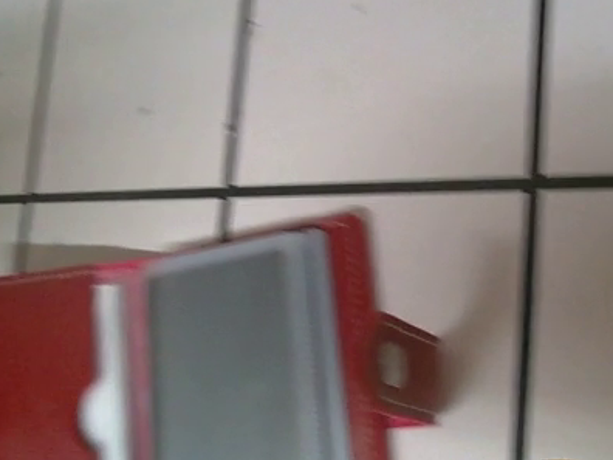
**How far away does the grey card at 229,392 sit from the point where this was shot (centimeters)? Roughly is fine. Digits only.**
18

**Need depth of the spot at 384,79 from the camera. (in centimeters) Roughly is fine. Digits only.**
18

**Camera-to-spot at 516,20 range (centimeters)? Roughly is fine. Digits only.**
17

